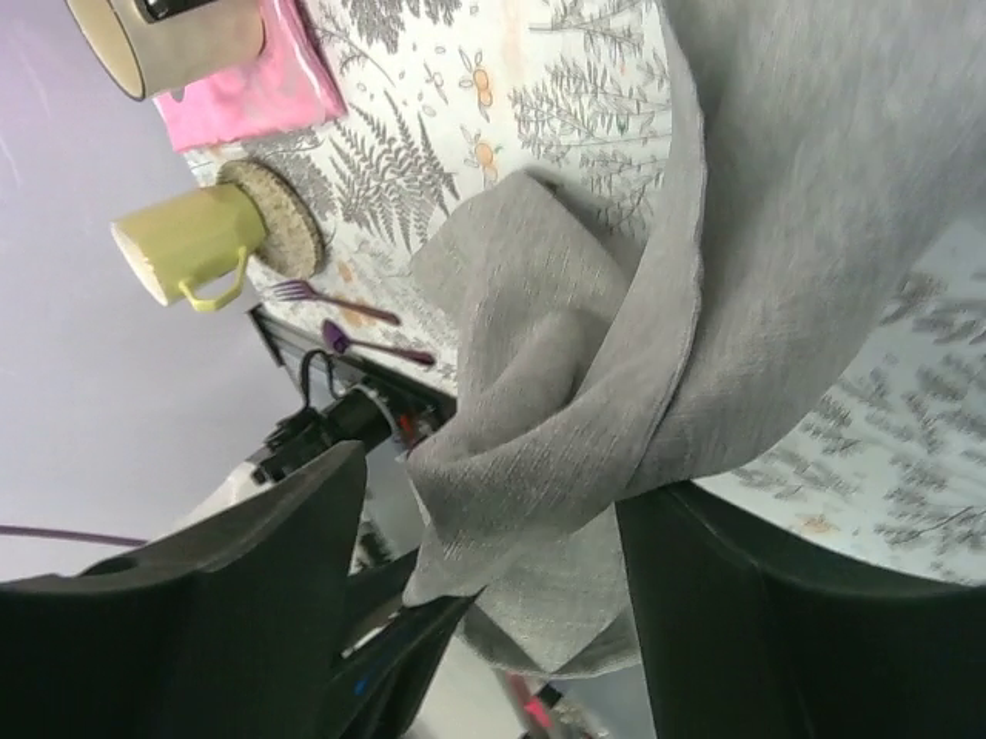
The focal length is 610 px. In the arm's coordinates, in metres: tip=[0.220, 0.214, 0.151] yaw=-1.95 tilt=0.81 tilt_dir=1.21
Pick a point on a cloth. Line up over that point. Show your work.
Cloth: at (829, 119)
Where the gripper would land: (779, 220)
Gap right in the picture: about 0.017 m
Gap up in the picture: about 0.062 m
Picture right, in the arm's axes = (cos(yaw), sin(yaw)) = (cos(-1.95), sin(-1.95)) = (-0.370, -0.929)
Picture up, in the arm's axes = (-sin(yaw), cos(yaw)) = (0.929, -0.370)
Move = gap right * picture right + gap up * picture up = 0.017 * (-0.370, -0.929) + 0.062 * (0.929, -0.370) = (0.051, -0.039) m
New position = tip + move = (0.220, 0.214) + (0.051, -0.039) = (0.271, 0.175) m
Length of the move = sqrt(0.051^2 + (-0.039)^2) = 0.064 m
Already lined up (within 0.02 m)? 0.064 >= 0.02, so no
